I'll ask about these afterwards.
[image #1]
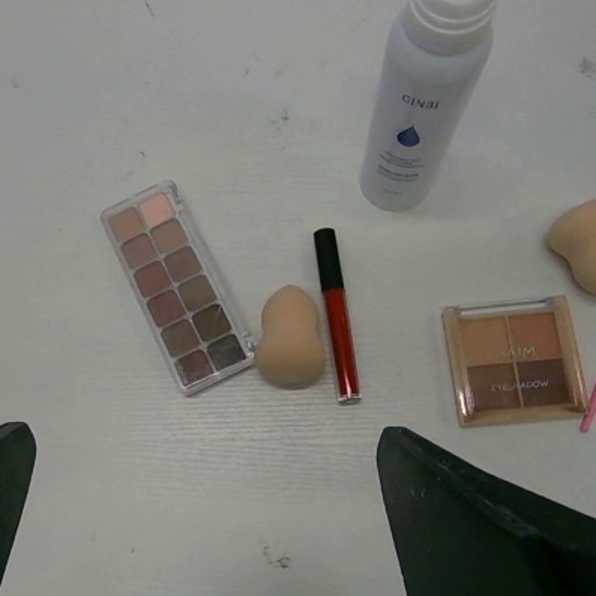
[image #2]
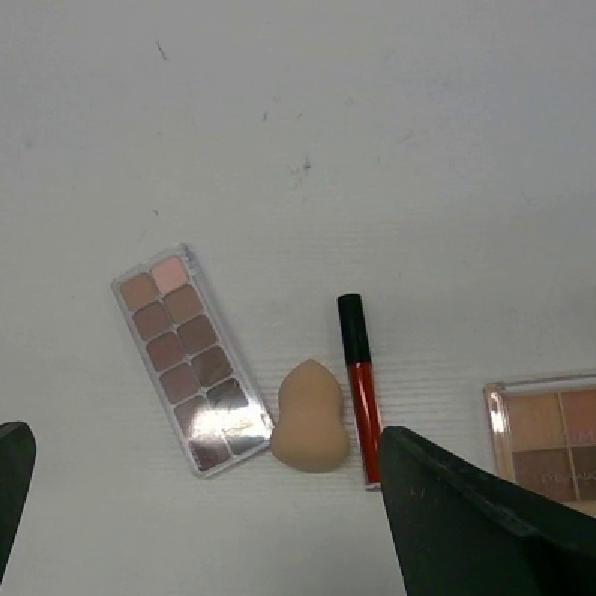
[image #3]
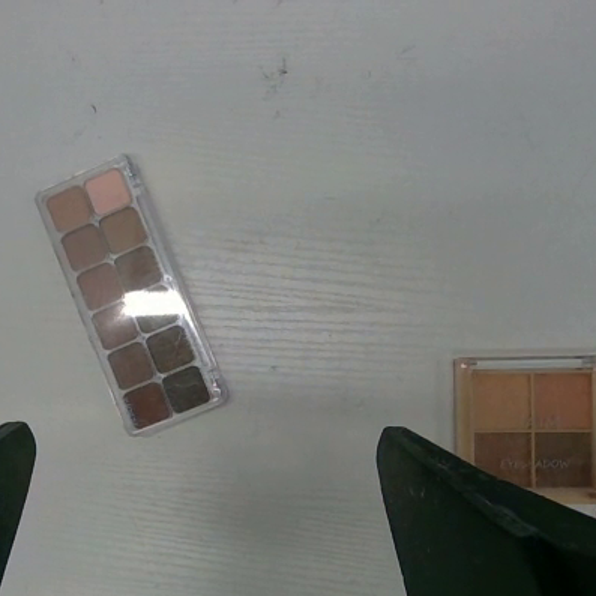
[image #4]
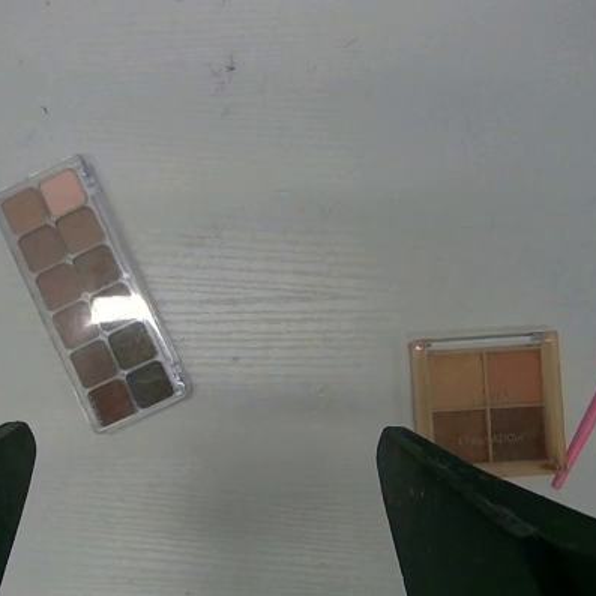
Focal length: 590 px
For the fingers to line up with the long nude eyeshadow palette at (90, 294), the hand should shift 6.2 cm to the left.
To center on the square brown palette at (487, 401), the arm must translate right.
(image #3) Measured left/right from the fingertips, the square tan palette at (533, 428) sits 14.5 cm to the right.
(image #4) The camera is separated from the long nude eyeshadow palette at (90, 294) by 28.7 cm.
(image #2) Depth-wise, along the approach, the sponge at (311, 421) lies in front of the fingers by 8.1 cm.
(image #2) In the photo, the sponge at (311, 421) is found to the right of the gripper.
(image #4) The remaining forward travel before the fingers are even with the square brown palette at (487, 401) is 8.2 cm.
